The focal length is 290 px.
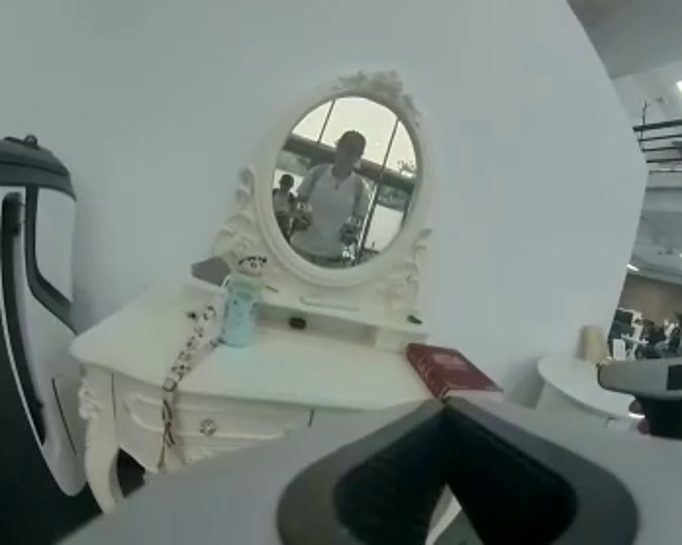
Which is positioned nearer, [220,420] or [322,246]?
[220,420]

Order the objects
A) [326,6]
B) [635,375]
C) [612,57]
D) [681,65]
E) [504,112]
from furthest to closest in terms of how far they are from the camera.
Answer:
1. [612,57]
2. [681,65]
3. [504,112]
4. [326,6]
5. [635,375]

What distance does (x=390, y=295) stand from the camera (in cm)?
100.6

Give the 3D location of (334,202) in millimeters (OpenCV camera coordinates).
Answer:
(-27, -227, 977)

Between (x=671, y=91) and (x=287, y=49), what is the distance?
225.48 inches

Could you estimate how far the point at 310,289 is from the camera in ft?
3.160

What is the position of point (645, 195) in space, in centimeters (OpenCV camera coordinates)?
(395.7, -105.1, 250.6)

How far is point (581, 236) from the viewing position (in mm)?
1151

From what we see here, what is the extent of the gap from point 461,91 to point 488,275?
2.406 ft

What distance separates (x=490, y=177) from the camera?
100.6 centimetres

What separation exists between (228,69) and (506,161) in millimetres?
1040

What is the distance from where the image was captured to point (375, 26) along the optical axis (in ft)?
2.760

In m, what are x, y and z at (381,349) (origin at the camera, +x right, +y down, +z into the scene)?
(0.120, 0.247, 0.927)

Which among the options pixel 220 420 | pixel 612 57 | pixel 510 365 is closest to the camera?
pixel 220 420

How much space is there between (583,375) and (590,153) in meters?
1.149

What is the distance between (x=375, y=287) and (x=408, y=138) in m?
0.529

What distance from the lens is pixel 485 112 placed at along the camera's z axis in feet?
3.148

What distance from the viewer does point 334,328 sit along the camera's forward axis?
3.145ft

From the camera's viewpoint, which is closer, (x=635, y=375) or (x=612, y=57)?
(x=635, y=375)

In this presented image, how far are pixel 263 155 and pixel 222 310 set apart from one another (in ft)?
1.559

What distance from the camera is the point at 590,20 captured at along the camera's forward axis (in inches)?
111.57

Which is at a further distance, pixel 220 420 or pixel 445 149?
pixel 445 149

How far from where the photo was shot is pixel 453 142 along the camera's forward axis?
3.136 ft
